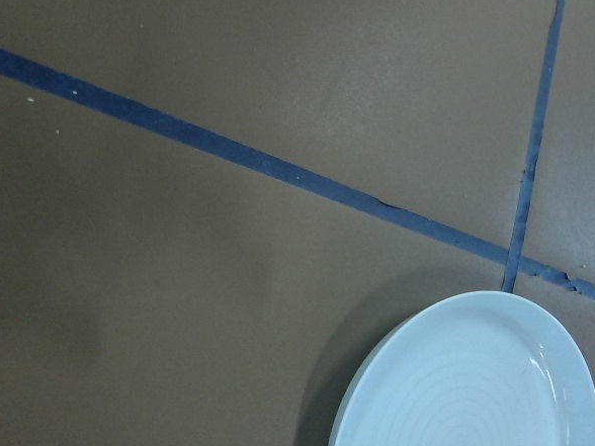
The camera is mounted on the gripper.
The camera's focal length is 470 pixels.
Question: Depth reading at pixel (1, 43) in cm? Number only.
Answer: 18.7

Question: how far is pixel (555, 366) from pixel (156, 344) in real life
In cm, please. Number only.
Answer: 23.4

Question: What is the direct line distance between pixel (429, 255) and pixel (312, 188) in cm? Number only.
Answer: 7.9

